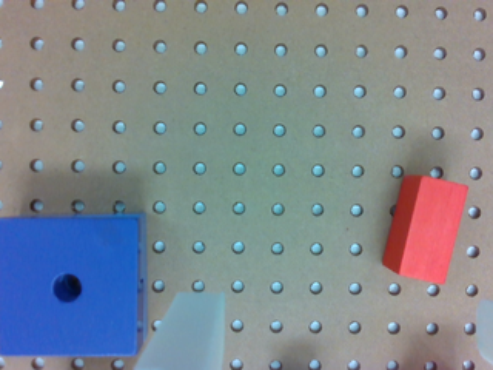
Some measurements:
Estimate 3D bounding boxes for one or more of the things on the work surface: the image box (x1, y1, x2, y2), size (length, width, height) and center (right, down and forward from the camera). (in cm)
- red wooden block: [384, 176, 468, 284], [5.9, 3.2, 3.0], [10.7, 2.6, 29.1] cm

